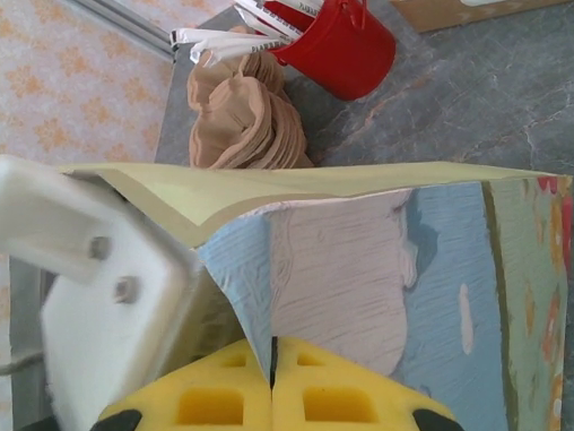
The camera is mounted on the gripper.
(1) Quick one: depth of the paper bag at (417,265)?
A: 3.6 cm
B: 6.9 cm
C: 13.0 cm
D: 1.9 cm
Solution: C
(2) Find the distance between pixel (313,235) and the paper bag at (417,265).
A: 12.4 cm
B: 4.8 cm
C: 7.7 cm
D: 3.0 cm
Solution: B
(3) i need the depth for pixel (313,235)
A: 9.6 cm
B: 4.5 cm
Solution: A
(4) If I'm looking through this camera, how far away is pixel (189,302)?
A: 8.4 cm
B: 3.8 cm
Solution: A
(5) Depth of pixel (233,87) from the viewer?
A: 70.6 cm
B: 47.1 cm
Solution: B
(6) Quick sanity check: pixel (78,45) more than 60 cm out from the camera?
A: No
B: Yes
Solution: B
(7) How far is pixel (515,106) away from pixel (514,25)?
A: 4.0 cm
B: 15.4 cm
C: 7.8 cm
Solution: C
